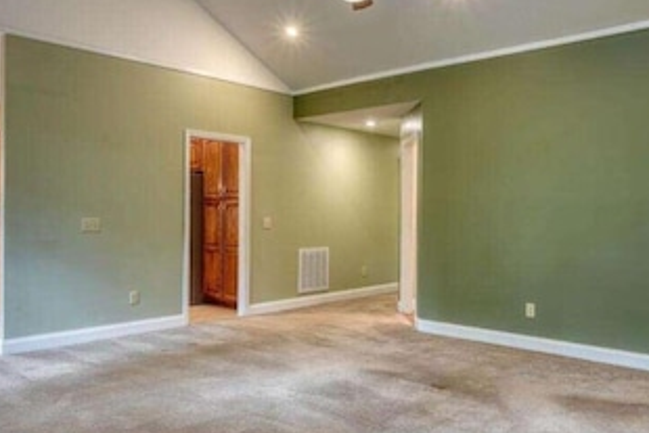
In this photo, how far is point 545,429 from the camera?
3473 millimetres

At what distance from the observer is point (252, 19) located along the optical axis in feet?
20.6

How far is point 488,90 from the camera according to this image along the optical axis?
5.75 metres

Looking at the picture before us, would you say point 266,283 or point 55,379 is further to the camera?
point 266,283

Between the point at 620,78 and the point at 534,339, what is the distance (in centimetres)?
241

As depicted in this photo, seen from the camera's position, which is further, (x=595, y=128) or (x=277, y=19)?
(x=277, y=19)

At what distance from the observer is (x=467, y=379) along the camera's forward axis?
14.7 feet

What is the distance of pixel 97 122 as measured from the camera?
574cm

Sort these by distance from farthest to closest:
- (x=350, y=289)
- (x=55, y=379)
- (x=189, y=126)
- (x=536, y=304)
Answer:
1. (x=350, y=289)
2. (x=189, y=126)
3. (x=536, y=304)
4. (x=55, y=379)

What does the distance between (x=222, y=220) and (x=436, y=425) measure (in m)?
4.74

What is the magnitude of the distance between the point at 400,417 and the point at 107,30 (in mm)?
4539

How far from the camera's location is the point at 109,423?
3.55 metres

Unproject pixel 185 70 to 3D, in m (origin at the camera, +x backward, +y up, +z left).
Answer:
(-6.43, 1.61, 1.53)

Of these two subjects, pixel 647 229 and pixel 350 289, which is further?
pixel 350 289

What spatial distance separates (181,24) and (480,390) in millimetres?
4735

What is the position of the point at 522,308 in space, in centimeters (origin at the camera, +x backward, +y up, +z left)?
(-546, -87, -186)

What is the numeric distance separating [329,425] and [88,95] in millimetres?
3993

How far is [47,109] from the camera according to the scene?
5385mm

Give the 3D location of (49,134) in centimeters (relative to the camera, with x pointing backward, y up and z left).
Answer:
(-539, 75, 253)

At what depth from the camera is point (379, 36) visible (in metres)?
5.95

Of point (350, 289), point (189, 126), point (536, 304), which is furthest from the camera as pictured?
point (350, 289)

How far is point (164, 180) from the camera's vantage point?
6289mm

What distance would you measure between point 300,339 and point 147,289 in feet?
5.65
